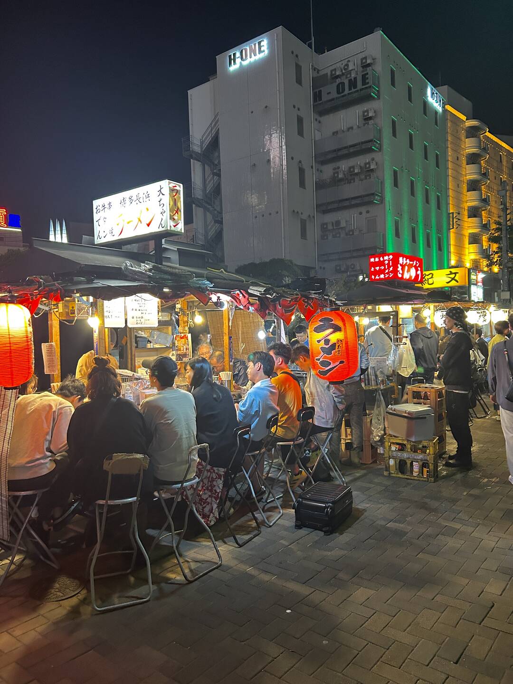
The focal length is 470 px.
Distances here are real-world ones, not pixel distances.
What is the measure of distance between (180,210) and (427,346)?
6705mm

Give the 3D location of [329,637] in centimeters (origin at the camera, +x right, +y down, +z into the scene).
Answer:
(52, 211, 335)

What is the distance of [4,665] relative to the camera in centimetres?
314

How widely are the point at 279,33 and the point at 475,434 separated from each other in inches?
1151

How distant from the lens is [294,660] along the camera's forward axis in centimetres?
312

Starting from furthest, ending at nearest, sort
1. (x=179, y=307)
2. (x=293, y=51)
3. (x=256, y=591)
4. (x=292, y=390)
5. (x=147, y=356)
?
(x=293, y=51), (x=147, y=356), (x=179, y=307), (x=292, y=390), (x=256, y=591)

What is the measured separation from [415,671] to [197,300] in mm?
7906

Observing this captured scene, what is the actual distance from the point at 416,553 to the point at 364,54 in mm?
34331

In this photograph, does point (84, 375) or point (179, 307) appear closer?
point (84, 375)

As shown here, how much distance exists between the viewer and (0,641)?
11.2ft

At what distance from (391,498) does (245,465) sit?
1951 millimetres

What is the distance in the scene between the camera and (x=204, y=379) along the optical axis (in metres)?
5.41

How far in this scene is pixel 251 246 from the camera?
31219 mm

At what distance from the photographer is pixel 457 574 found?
416 cm

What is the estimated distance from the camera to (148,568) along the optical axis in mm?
4031

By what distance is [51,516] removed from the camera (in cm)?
481

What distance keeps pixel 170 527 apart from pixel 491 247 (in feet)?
161

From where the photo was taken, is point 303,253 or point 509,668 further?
point 303,253

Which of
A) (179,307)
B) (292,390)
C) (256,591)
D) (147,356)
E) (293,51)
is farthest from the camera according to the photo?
(293,51)

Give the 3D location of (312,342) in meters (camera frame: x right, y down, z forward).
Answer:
(0.80, 0.01, 6.70)

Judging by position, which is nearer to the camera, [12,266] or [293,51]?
[12,266]

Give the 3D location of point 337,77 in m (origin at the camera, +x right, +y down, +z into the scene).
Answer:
(5.53, -17.98, 31.80)

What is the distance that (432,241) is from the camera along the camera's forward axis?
37.0 meters
